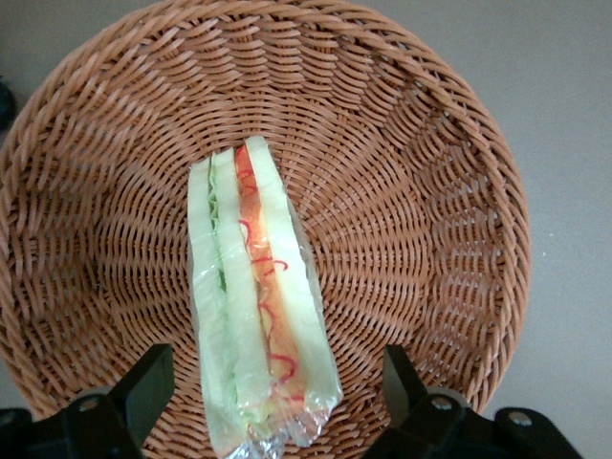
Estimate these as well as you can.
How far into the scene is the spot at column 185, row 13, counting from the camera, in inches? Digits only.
7.0

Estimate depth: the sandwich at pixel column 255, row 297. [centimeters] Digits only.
15.0

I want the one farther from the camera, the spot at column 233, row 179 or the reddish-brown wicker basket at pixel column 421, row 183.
reddish-brown wicker basket at pixel column 421, row 183

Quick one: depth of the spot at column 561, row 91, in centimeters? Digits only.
24.6

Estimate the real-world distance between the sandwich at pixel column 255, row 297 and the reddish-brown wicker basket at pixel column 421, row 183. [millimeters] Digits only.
138

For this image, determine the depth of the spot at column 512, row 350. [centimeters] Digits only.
20.2

